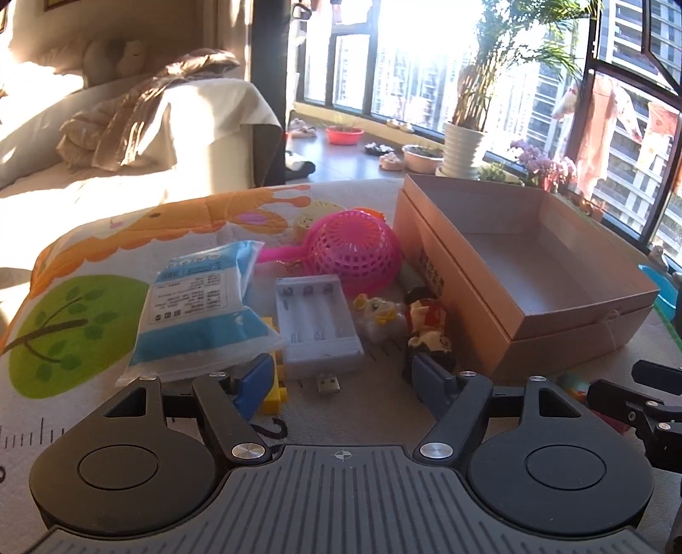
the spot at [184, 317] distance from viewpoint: 161 mm
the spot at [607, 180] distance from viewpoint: 1427 mm
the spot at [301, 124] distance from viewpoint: 2987 mm
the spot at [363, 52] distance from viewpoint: 2594 mm
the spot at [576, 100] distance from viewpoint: 1304 mm
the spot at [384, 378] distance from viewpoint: 189 mm
